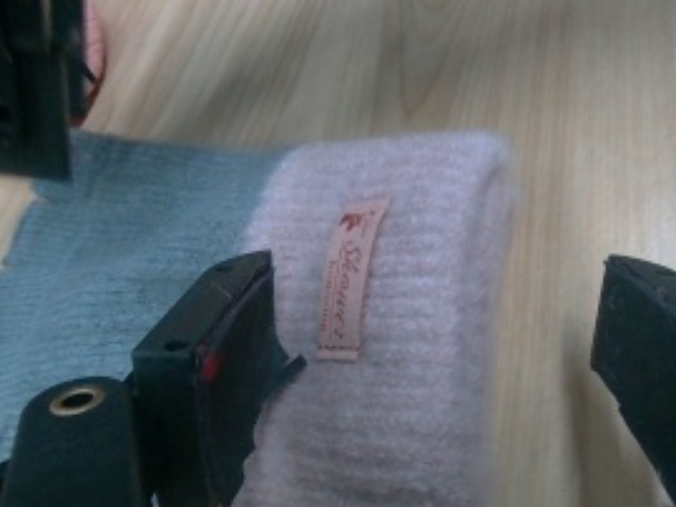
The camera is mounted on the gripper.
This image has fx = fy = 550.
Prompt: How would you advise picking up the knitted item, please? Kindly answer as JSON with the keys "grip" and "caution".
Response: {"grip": "Close the jaws gently around the thick folded band, as the fabric is soft and will compress.", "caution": "Please avoid snagging the knit or pulling on the sewn-on tag."}

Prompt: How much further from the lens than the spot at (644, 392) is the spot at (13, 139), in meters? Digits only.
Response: 0.059

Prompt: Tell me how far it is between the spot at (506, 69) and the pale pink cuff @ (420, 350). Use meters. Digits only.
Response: 0.106

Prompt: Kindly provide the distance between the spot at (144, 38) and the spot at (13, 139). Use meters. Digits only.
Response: 0.131

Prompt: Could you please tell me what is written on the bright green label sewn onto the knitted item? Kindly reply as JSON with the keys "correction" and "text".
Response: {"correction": "The label is not bright green; it is a pinkish-beige colour.", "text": "It has reddish lettering in a script style that is blurry, and seems to begin with 'Sh'."}

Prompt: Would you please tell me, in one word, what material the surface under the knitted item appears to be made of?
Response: Wood

